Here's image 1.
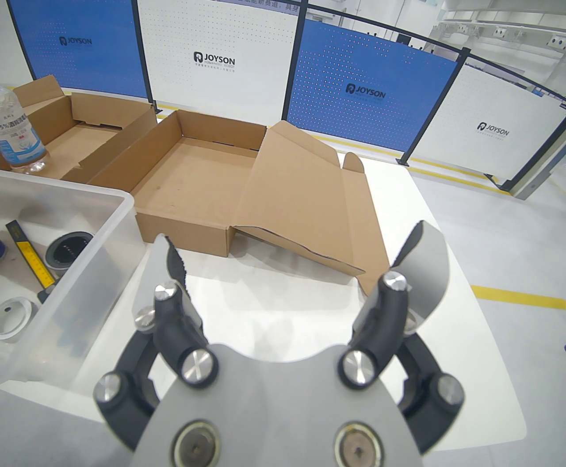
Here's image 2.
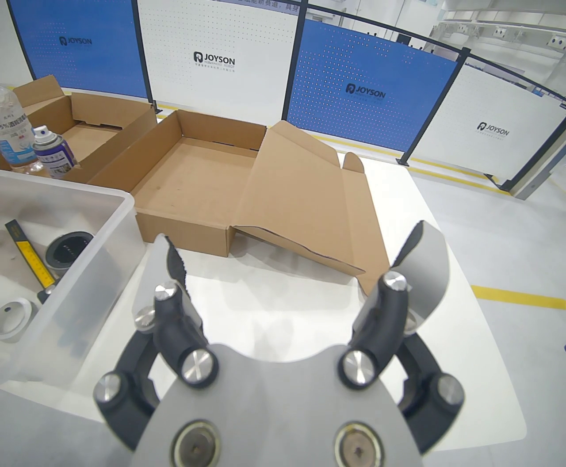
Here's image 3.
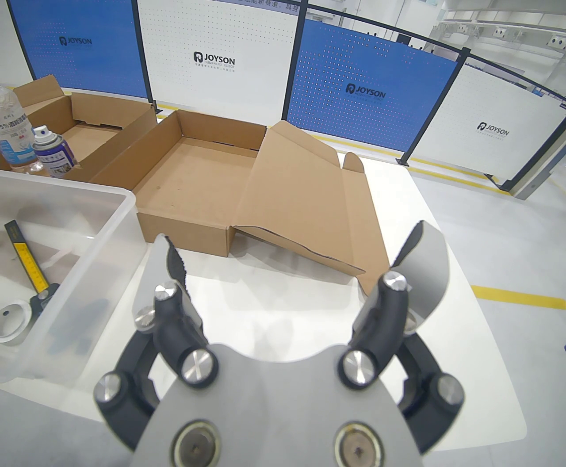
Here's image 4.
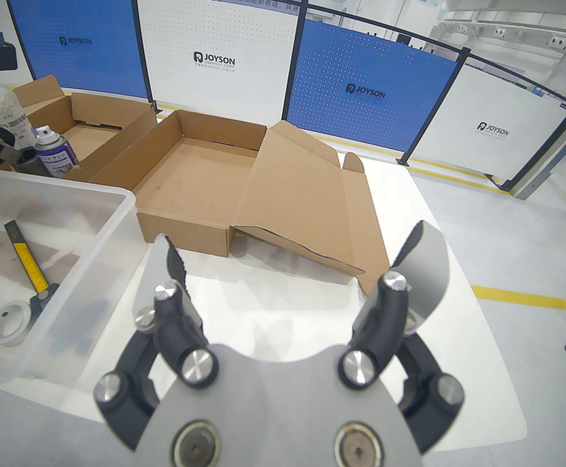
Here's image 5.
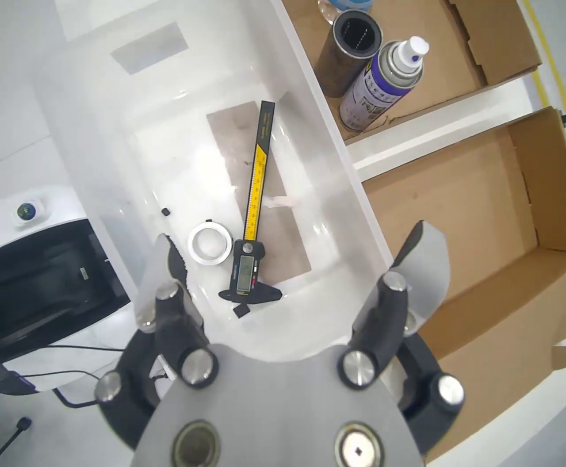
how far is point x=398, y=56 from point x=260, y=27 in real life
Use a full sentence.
Measured point to point, point x=260, y=27 and point x=398, y=56 are 0.13 metres apart.
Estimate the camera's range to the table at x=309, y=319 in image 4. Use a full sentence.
The z-distance from the camera to the table at x=309, y=319 in image 4 is 0.27 metres.
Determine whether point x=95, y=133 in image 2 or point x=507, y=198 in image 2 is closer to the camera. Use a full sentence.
Comparing point x=95, y=133 in image 2 and point x=507, y=198 in image 2, the smaller distance from the camera belongs to point x=95, y=133 in image 2.
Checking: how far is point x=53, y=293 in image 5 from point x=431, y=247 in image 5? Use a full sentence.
The actual distance between point x=53, y=293 in image 5 and point x=431, y=247 in image 5 is close to 0.98 metres.
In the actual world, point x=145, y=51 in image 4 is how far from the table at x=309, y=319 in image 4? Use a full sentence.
Point x=145, y=51 in image 4 and the table at x=309, y=319 in image 4 are 2.89 metres apart.
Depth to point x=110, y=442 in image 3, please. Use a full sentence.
Looking through the camera, point x=110, y=442 in image 3 is about 0.17 metres away.
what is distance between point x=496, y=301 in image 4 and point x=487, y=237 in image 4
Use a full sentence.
The actual distance between point x=496, y=301 in image 4 and point x=487, y=237 in image 4 is close to 0.68 metres.
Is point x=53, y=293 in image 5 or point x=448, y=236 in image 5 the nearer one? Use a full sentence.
Looking at point x=53, y=293 in image 5 and point x=448, y=236 in image 5, what sits nearer the lens is point x=448, y=236 in image 5.
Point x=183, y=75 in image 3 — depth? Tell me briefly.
The depth of point x=183, y=75 in image 3 is 2.12 metres.
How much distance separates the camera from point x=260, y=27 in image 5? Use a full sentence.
From the lens, point x=260, y=27 in image 5 is about 0.19 metres away.
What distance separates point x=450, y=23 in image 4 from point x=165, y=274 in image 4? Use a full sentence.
As the crow flies, point x=450, y=23 in image 4 to point x=165, y=274 in image 4 is 3.63 metres.
